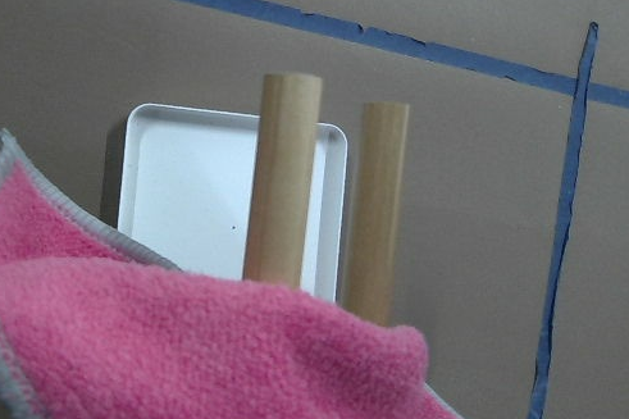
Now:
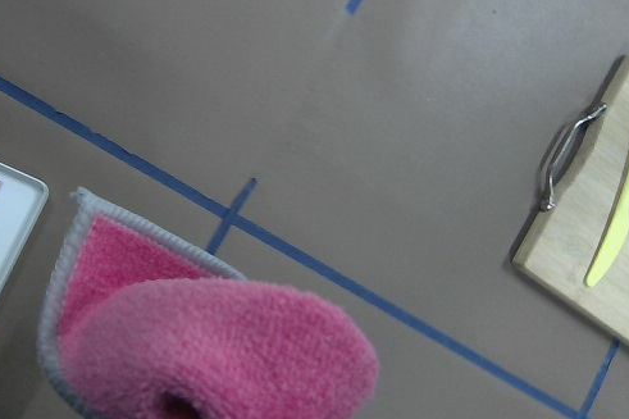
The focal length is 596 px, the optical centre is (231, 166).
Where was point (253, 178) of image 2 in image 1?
[592, 23]
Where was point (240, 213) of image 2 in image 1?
[592, 79]
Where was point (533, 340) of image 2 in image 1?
out of view
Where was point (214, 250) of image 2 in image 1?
[577, 144]
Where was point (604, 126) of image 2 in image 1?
out of view
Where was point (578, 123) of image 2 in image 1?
out of view
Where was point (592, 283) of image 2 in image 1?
out of view
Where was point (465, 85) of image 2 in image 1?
out of view
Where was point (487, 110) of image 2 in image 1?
out of view
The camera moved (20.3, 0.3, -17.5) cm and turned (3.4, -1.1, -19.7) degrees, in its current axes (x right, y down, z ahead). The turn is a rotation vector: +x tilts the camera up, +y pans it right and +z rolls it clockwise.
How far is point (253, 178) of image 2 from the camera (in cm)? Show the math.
Same point in image 1: (592, 23)
Lens distortion: small
With the camera's turn undone = (592, 23) rotated by (-3.4, 1.1, 19.7) degrees = (627, 190)
Parallax in x = 627 - 253 = 374 px
Pixels from centre = 627 - 231 = 396 px
Depth = (focal length * move right - pixels from centre * move ahead) / parallax = (596 * 20.3 - 396 * (-17.5)) / 374 = (12098.8 - (-6930)) / 374 = 19028.8 / 374 = 50.9 cm
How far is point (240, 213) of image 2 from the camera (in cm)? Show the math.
Same point in image 1: (592, 79)
Lens distortion: small
With the camera's turn undone = (592, 79) rotated by (-3.4, 1.1, 19.7) degrees = (610, 243)
Parallax in x = 610 - 240 = 370 px
Pixels from centre = 610 - 231 = 379 px
Depth = (focal length * move right - pixels from centre * move ahead) / parallax = (596 * 20.3 - 379 * (-17.5)) / 370 = (12098.8 - (-6632.5)) / 370 = 18731.3 / 370 = 50.6 cm
